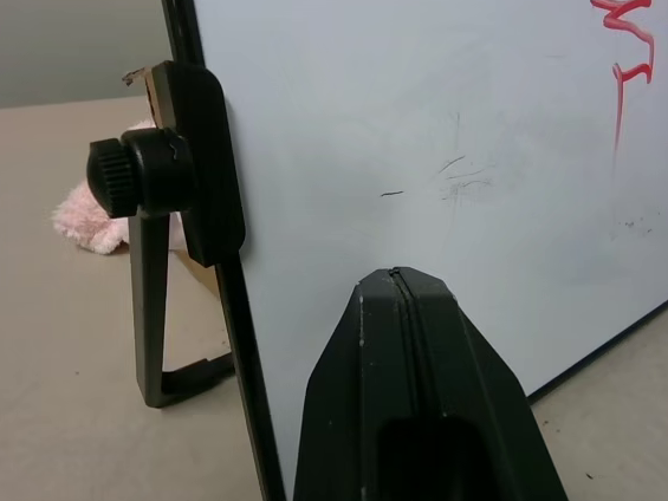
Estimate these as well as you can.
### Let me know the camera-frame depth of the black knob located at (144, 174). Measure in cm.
Its depth is about 8.2 cm.

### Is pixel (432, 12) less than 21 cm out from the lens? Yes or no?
Yes

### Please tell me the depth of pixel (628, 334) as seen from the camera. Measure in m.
It's roughly 0.201 m from the lens.

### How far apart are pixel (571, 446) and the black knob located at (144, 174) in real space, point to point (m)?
It comes to 0.160 m.

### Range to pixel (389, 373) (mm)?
Estimated at 63 mm.

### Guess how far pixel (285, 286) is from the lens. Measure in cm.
About 10.3 cm from the camera.

